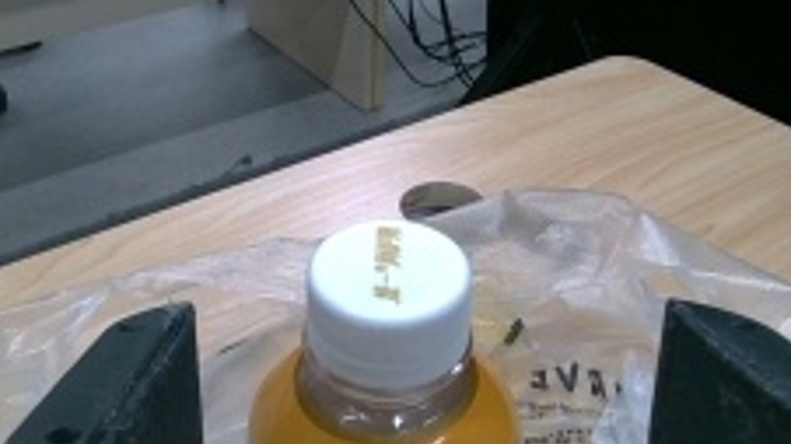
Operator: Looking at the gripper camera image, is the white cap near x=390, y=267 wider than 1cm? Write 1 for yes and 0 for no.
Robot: 1
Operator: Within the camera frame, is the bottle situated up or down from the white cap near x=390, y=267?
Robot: down
